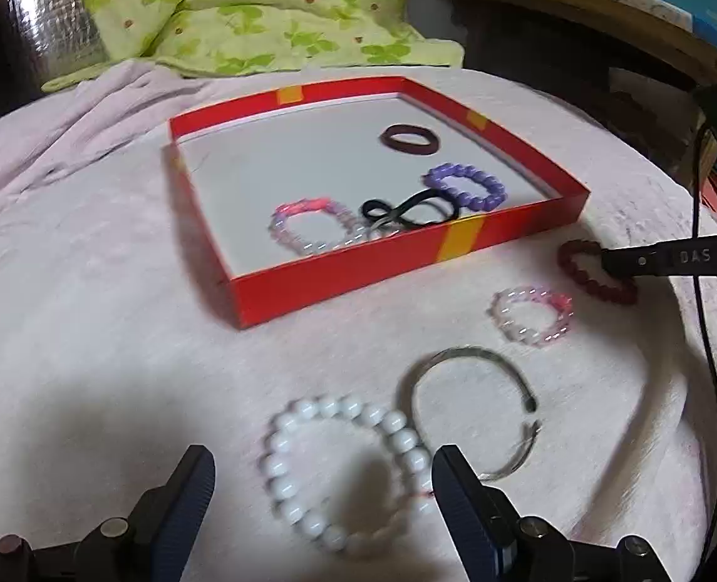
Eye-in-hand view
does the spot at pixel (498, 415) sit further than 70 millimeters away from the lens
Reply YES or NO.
YES

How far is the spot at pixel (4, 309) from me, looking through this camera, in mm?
approx. 181 millimeters

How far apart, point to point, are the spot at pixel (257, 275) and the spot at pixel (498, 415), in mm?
approx. 122 millimeters

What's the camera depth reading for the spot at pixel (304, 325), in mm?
approx. 183 millimeters

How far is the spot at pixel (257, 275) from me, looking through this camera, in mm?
approx. 160 millimeters

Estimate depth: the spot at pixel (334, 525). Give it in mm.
approx. 120 millimeters

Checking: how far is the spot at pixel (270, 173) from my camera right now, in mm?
approx. 275 millimeters

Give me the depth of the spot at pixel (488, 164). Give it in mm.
approx. 309 millimeters

